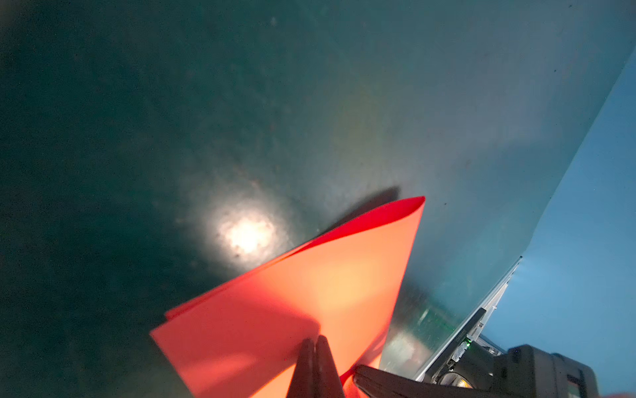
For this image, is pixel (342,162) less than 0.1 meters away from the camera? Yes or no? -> Yes.
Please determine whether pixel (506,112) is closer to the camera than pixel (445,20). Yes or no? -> No.
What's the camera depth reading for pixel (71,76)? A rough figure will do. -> Approx. 0.03 meters.
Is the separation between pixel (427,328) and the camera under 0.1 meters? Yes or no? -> No.
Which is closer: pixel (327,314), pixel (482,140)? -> Pixel (327,314).
